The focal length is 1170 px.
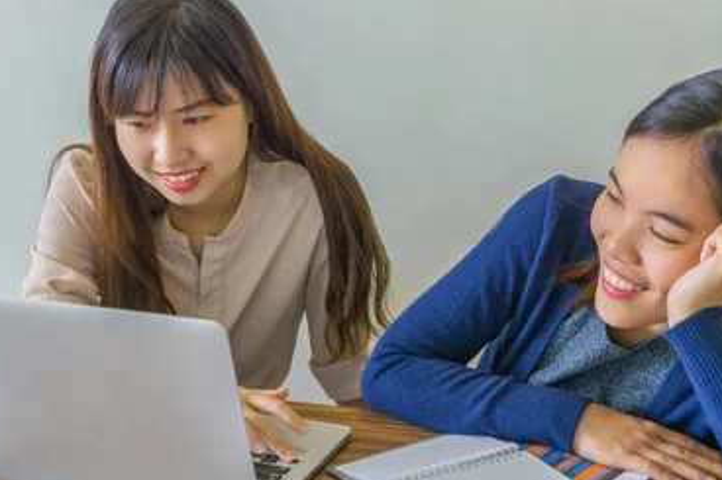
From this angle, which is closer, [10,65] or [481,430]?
[481,430]

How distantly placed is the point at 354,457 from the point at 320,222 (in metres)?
0.54

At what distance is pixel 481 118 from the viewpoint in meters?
1.98

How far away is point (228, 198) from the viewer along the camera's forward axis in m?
1.72

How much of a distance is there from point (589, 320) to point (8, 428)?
69 cm

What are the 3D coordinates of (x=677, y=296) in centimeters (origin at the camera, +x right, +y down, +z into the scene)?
(33, 6, 119)

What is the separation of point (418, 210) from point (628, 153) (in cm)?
79

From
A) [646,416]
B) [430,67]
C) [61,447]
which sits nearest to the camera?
[61,447]

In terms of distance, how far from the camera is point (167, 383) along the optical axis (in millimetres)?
1052

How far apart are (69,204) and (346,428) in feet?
1.88

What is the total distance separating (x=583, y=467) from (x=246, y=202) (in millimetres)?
682

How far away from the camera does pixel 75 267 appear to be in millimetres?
1627

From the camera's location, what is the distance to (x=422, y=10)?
1.96m

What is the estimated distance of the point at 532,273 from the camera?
4.73ft

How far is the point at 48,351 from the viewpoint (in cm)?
108

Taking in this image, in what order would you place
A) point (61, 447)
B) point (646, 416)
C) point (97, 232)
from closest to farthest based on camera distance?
point (61, 447) → point (646, 416) → point (97, 232)

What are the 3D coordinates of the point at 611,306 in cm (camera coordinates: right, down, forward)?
(28, 7, 129)

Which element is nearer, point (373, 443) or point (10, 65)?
point (373, 443)

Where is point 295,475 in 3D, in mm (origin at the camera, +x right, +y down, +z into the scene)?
(-67, 240, 1191)

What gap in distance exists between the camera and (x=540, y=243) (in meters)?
1.44

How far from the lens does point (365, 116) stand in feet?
6.66

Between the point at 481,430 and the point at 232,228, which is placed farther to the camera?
the point at 232,228

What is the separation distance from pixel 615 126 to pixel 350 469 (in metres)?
0.96
